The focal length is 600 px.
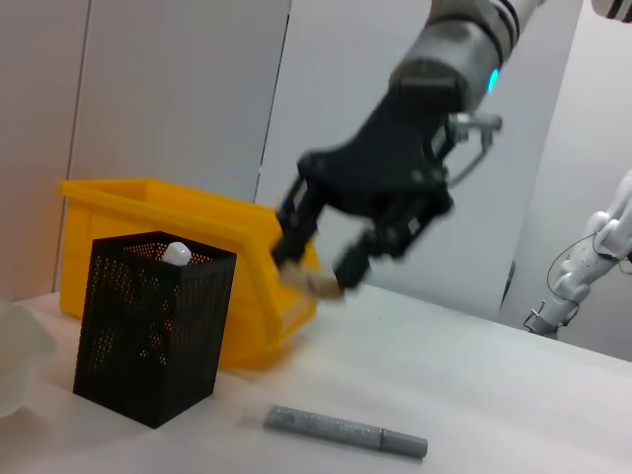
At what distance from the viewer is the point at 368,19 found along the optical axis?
0.88m

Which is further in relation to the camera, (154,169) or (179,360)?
(154,169)

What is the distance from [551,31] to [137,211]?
611mm

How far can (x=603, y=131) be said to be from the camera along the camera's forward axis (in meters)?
2.47

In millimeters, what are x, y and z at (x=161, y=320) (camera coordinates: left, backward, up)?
(93, -382, -51)

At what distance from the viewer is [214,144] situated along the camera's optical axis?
0.81 meters

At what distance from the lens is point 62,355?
47.2 cm

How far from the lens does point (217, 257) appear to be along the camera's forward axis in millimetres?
443

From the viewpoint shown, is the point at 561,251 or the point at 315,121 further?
the point at 561,251

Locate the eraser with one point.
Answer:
(321, 284)

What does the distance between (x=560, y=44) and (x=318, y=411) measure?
61.3 centimetres

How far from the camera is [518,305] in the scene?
2638 millimetres

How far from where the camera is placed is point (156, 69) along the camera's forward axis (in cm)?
66.1

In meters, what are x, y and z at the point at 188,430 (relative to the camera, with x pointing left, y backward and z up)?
(0.080, -0.399, -0.126)

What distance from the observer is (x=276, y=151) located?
947 millimetres

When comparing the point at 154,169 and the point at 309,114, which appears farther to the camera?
the point at 309,114

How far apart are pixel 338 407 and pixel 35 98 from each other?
14.38 inches

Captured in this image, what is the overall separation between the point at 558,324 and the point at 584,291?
0.559ft
